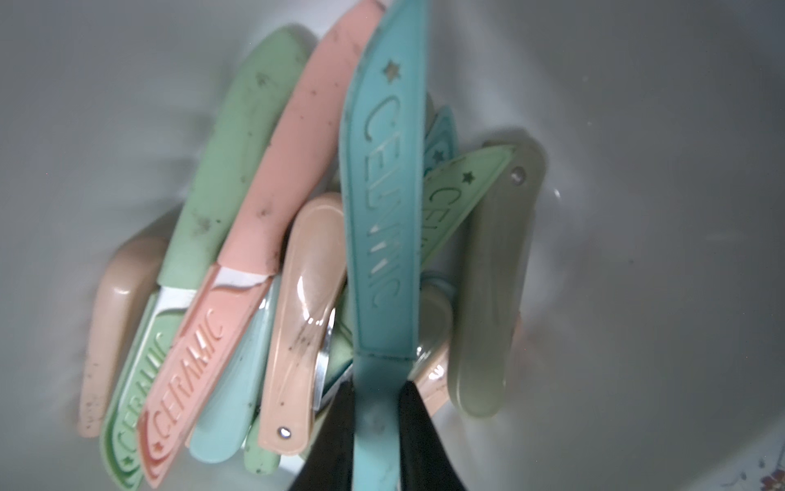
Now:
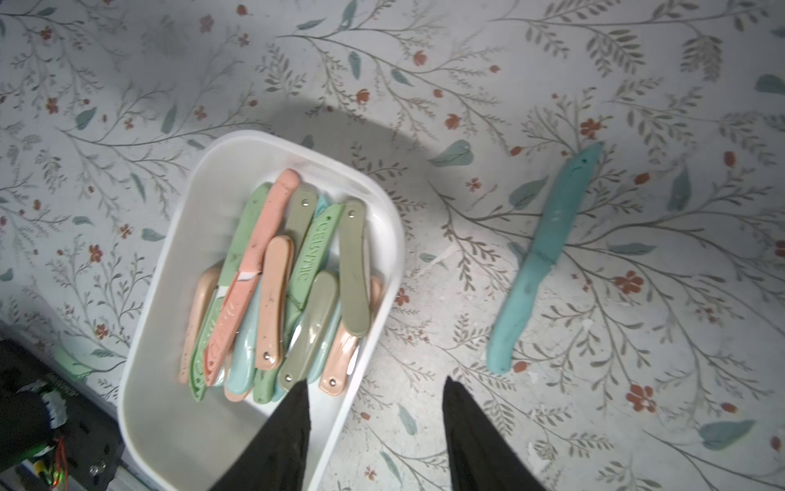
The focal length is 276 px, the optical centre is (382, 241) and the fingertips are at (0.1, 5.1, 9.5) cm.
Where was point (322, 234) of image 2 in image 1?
[443, 213]
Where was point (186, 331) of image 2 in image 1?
[84, 366]
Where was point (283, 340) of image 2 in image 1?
[317, 406]
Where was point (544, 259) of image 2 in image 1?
out of view
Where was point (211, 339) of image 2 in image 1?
[155, 399]
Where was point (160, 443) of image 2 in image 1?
out of view
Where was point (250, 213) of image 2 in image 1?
[248, 110]
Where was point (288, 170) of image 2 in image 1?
[367, 3]
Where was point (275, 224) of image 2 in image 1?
[322, 162]
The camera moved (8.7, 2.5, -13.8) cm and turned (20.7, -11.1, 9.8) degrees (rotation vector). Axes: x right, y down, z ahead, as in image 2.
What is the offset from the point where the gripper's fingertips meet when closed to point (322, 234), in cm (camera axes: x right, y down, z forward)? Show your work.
In image 1: (443, 213)
Lens distortion: small
With the camera's turn undone = (443, 213) rotated by (-20.7, 11.1, -9.8) degrees = (508, 300)
Parallax in x = 508 - 322 = 186 px
Pixels from centre = 508 - 382 = 126 px
Depth = (focal length * move right - pixels from centre * move ahead) / parallax = (276 * 8.7 - 126 * (-13.8)) / 186 = (2401.2 - (-1738.8)) / 186 = 4140 / 186 = 22.3 cm
Right of the camera = (x - centre x) * depth / focal length = (322 - 382) * 22.3 / 276 = -4.8 cm
Down from the camera = (y - centre y) * depth / focal length = (234 - 241) * 22.3 / 276 = -0.6 cm
Offset = (right, down, depth) - fingertips = (-4.8, -0.6, 22.3) - (0.1, 5.1, 9.5) = (-4.9, -5.7, 12.8) cm
Between the fingers? no
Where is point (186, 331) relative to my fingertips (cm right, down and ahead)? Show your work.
In image 1: (84, 366)
Lens distortion: small
With the camera's turn undone = (84, 366) rotated by (-20.7, 11.1, -9.8) degrees = (152, 531)
Parallax in y = 531 - 331 = 200 px
Pixels from centre = 531 - 241 = 290 px
Depth = (focal length * move down - pixels from centre * move ahead) / parallax = (276 * 2.5 - 290 * (-13.8)) / 200 = (690 - (-4002)) / 200 = 4692 / 200 = 23.5 cm
Right of the camera: about -16.7 cm
Down from the camera: about 7.1 cm
Offset = (right, down, depth) - fingertips = (-16.7, 7.1, 23.5) - (0.1, 5.1, 9.5) = (-16.8, 2.0, 14.0) cm
Between the fingers? no
